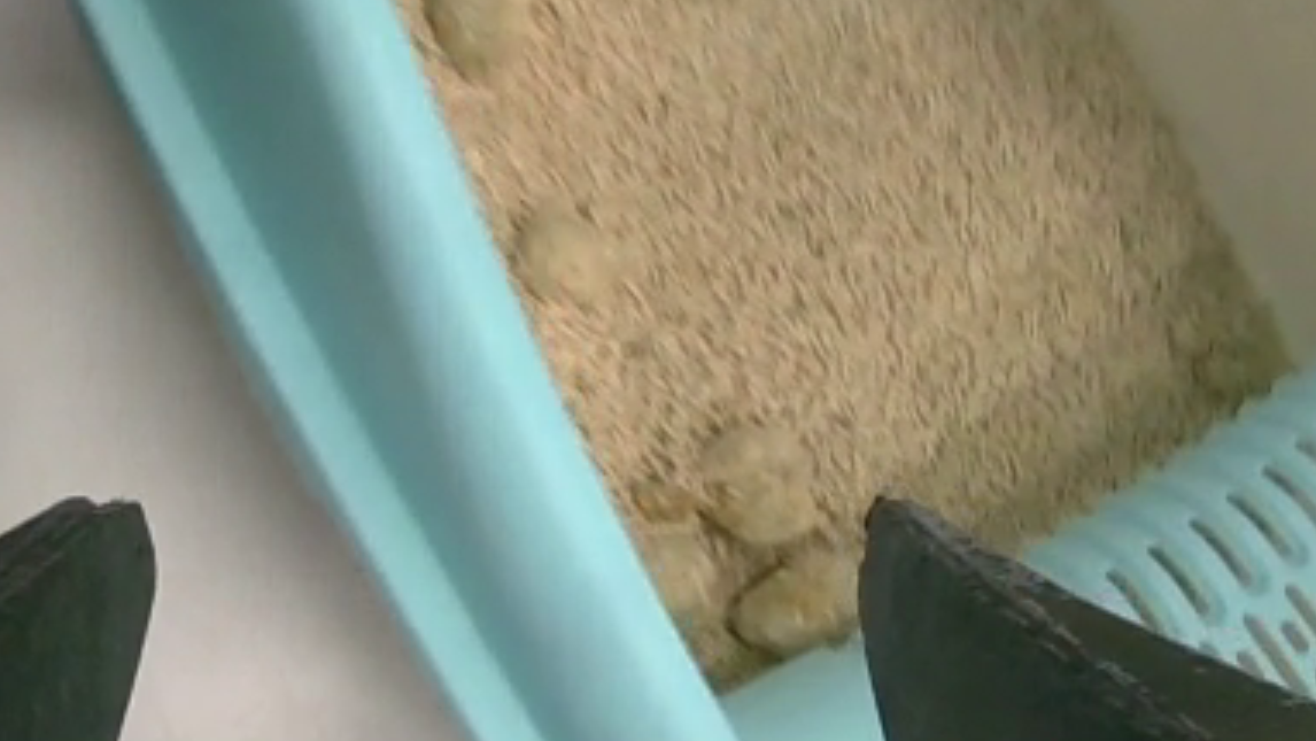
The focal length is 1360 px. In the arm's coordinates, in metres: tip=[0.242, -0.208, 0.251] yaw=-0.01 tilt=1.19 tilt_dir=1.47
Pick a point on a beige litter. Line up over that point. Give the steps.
Beige litter: at (831, 177)
Going straight down, the gripper lands at: (317, 679)
Offset right in the picture ≈ 0.145 m
Offset up in the picture ≈ 0.152 m
Picture right, in the arm's axes = (cos(yaw), sin(yaw)) = (cos(-0.01), sin(-0.01)) = (1.000, -0.010)
Picture up, in the arm's axes = (-sin(yaw), cos(yaw)) = (0.010, 1.000)
Move = offset right × picture right + offset up × picture up = 0.145 × (1.000, -0.010) + 0.152 × (0.010, 1.000) = (0.147, 0.151) m
New position = tip + move = (0.242, -0.208) + (0.147, 0.151) = (0.389, -0.057) m
Distance to move = √(0.147² + 0.151²) = 0.211 m
Lined up already (within 0.02 m)? 0.211 ≥ 0.02, so no
